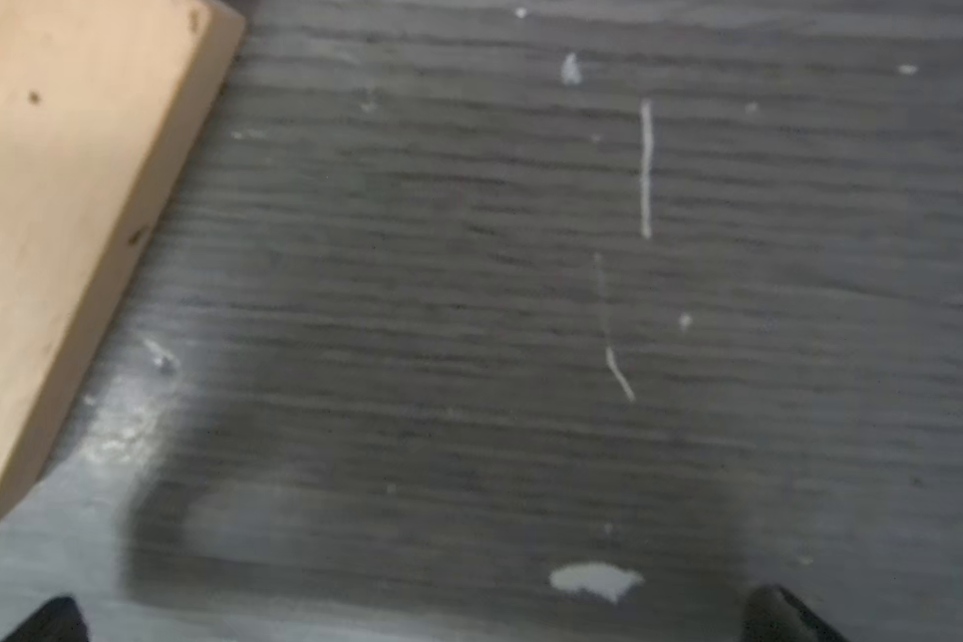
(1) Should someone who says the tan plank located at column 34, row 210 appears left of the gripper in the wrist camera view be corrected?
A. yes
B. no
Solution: B. no
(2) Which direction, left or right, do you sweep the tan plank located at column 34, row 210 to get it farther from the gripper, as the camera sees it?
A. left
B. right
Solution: A. left
